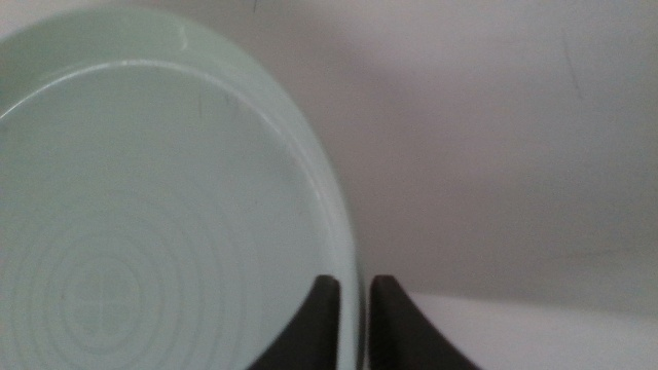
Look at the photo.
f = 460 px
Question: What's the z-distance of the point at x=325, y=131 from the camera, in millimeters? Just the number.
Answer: 166

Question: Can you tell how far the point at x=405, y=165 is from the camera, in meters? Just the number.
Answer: 0.157

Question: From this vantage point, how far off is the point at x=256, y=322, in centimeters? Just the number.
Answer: 15.5

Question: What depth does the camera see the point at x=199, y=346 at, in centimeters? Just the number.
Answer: 15.8

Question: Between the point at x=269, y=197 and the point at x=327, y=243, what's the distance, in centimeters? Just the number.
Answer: 2.6

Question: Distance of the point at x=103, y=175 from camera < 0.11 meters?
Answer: No.

